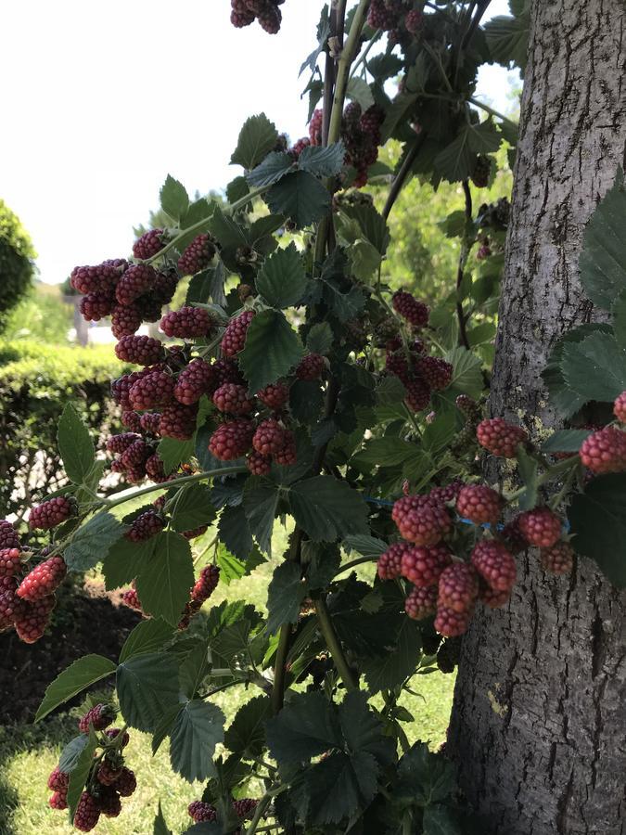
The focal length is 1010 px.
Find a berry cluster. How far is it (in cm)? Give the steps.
Pixel: (99, 774)
Edge pixels: (83, 831), (111, 707)
Span in the image = √((111 − 83)² + (831 − 707)²) = 127 px
Physical span ≈ 7.3 cm
Distance from the camera = focal length × physical span ÷ span in the image = 1010 × 7.3 ÷ 127 = 58.1 cm
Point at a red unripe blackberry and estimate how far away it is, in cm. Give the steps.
Pixel: (421, 520)
Edge pixels: (393, 507), (447, 531)
Span in the image = √((447 − 393)² + (531 − 507)²) = 59 px
Physical span ≈ 2.4 cm
Distance from the camera = focal length × physical span ÷ span in the image = 1010 × 2.4 ÷ 59 = 41.1 cm
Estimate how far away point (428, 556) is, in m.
0.405
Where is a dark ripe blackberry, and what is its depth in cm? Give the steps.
Pixel: (187, 323)
Edge pixels: (159, 326), (214, 321)
Span in the image = √((214 − 159)² + (326 − 321)²) = 55 px
Physical span ≈ 2.7 cm
Distance from the camera = focal length × physical span ÷ span in the image = 1010 × 2.7 ÷ 55 = 49.6 cm
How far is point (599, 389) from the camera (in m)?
0.442
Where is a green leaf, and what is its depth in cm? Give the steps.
Pixel: (167, 578)
Edge pixels: (160, 617), (173, 533)
Span in the image = √((173 − 160)² + (617 − 533)²) = 85 px
Physical span ≈ 4.8 cm
Distance from the camera = focal length × physical span ÷ span in the image = 1010 × 4.8 ÷ 85 = 57.0 cm
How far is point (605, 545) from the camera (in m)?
0.438
